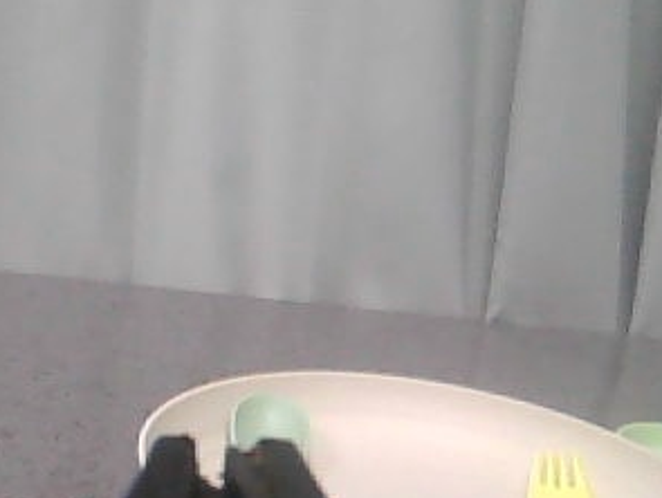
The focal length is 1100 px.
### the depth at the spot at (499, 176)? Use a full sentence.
Looking through the camera, the spot at (499, 176) is about 806 mm away.

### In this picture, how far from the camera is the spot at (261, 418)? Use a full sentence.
From the lens, the spot at (261, 418) is about 476 mm away.

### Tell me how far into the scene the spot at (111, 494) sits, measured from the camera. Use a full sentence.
The spot at (111, 494) is at a depth of 430 mm.

